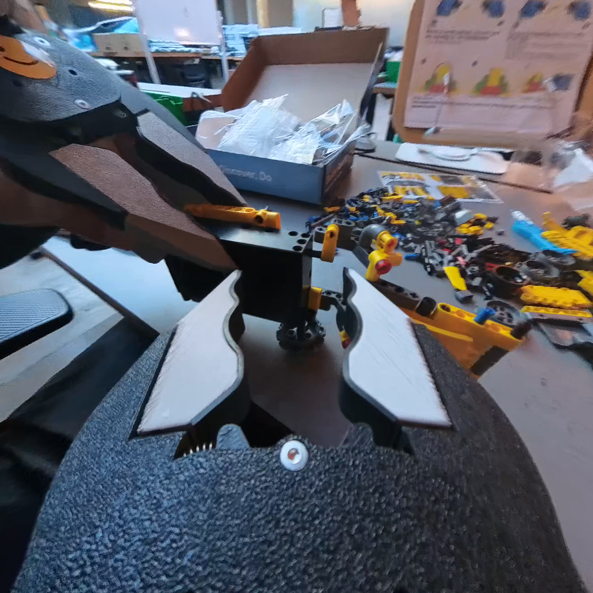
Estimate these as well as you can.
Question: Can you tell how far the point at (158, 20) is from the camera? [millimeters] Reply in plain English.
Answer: The point at (158, 20) sits about 2211 mm away.

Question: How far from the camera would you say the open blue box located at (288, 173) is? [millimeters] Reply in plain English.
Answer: Approximately 367 mm.

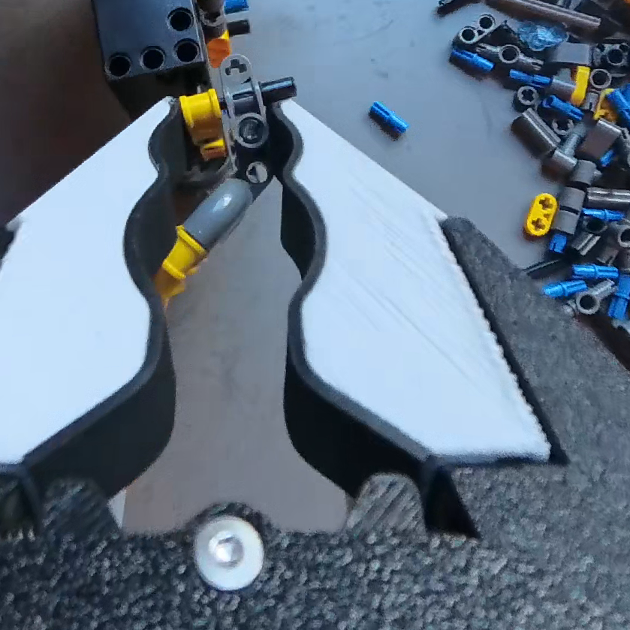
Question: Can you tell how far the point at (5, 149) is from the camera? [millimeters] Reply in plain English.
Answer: The point at (5, 149) sits about 217 mm away.

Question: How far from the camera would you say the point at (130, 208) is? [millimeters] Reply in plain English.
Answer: Approximately 94 mm.

